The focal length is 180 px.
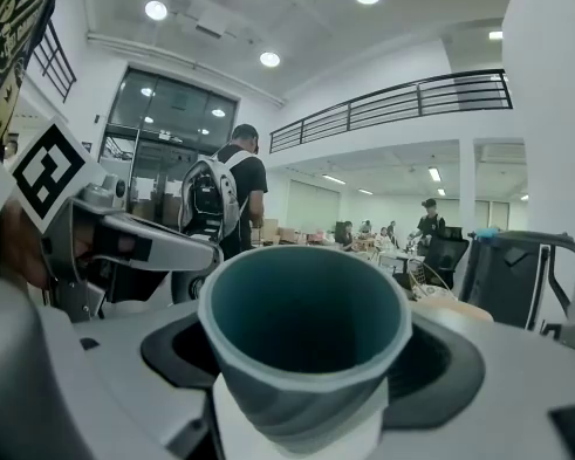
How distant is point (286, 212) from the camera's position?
259.75 inches

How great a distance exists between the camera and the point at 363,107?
10.004 ft

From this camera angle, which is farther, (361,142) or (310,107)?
(310,107)

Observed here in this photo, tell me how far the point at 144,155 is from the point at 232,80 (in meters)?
3.475

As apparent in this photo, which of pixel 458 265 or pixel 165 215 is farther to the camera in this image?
pixel 165 215

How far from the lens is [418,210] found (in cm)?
511.7

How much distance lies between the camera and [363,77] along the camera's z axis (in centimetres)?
301.2

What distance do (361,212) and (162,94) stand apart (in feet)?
26.881

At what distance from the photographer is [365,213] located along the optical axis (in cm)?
680.0

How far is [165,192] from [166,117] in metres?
2.214

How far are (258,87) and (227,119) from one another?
5.021 ft

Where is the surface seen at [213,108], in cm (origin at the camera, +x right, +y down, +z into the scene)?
(-246.0, -386.2, 482.3)

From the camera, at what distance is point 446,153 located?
236.2 centimetres

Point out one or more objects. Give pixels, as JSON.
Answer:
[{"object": "cup", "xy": [305, 342]}]

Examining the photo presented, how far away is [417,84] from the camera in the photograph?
2085 mm

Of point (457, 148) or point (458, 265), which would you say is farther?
point (457, 148)

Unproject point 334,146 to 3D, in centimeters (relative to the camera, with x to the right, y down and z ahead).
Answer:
(101.5, -182.7, 356.8)

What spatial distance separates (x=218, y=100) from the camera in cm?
483.0
